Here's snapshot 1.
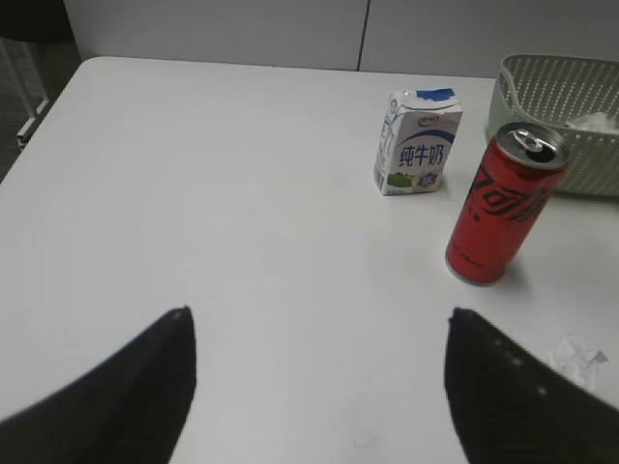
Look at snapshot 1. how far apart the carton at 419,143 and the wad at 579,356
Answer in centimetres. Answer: around 22.2 cm
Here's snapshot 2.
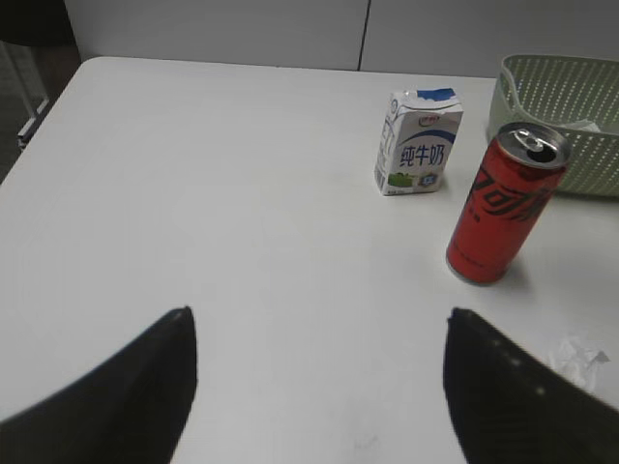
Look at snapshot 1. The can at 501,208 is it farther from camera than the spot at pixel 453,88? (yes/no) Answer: no
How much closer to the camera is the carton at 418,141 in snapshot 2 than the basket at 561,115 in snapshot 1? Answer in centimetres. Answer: 17.0 cm
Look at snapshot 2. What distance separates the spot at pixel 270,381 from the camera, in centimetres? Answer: around 35.1 cm
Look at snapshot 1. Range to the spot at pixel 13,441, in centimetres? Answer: around 6.5 cm
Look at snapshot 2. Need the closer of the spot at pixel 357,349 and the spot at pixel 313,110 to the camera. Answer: the spot at pixel 357,349
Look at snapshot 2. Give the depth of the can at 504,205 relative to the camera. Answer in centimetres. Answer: around 36.0 cm
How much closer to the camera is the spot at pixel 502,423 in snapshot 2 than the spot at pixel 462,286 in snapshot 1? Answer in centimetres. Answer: 33.3 cm
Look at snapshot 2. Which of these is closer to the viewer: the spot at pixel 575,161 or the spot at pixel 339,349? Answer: the spot at pixel 339,349
